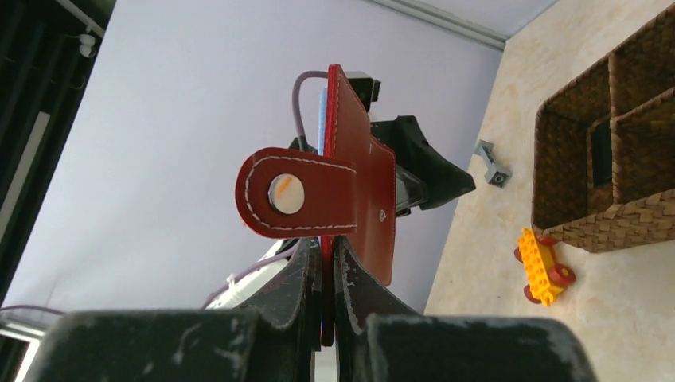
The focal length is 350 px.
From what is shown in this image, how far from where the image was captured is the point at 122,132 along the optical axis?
813 mm

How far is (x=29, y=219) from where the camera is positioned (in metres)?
2.101

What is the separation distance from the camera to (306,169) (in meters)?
0.107

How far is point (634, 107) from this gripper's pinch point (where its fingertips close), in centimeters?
38.0

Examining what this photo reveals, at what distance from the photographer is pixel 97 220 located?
80.7 centimetres

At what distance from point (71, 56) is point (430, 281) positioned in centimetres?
251.6

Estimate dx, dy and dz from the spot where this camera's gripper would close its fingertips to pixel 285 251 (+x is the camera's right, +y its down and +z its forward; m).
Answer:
(-0.062, 0.052, 0.286)

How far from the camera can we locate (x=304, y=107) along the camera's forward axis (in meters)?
0.847

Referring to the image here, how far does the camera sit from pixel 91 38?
6.980 feet

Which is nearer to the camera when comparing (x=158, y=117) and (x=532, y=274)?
(x=532, y=274)

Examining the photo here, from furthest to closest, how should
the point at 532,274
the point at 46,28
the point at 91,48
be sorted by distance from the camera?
the point at 91,48
the point at 46,28
the point at 532,274

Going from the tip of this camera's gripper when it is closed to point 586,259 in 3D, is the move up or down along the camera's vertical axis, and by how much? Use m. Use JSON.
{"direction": "down", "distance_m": 0.060}

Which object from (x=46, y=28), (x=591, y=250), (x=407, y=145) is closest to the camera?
(x=407, y=145)

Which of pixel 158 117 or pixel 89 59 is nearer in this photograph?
pixel 158 117

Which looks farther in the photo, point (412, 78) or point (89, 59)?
point (89, 59)

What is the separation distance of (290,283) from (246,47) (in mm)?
865

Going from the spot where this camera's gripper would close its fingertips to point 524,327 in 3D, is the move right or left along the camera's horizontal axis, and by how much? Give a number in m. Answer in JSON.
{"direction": "right", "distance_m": 0.022}

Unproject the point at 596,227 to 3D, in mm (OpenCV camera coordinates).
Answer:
(257, 34, 337)

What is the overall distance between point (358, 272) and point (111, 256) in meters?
0.903

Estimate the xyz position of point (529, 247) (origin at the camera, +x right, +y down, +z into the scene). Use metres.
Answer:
(0.266, 0.074, 0.473)

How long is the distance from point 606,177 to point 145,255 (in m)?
0.897

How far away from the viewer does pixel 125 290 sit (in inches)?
31.90

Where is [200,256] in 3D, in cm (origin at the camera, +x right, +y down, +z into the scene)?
(-33.0, 15.2, 82.3)

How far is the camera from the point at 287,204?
101 mm

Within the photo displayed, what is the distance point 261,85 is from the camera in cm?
83.9

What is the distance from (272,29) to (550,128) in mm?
668

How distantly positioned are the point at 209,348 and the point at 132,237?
3.015 ft
